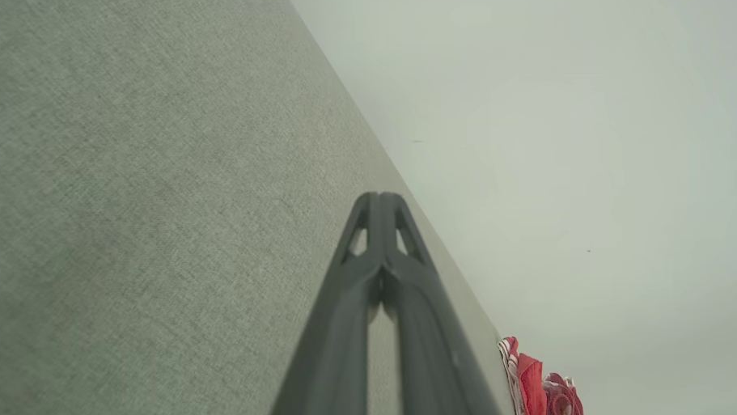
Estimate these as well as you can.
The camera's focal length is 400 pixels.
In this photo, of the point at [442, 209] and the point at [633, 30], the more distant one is the point at [442, 209].
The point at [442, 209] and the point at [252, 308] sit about 23.1 in from each other.
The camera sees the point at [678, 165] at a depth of 25.6 in.
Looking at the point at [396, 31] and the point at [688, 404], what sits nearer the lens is the point at [396, 31].
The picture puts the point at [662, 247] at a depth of 30.3 in.
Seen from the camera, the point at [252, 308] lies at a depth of 8.0 in.
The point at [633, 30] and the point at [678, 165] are 10.4 in apart.
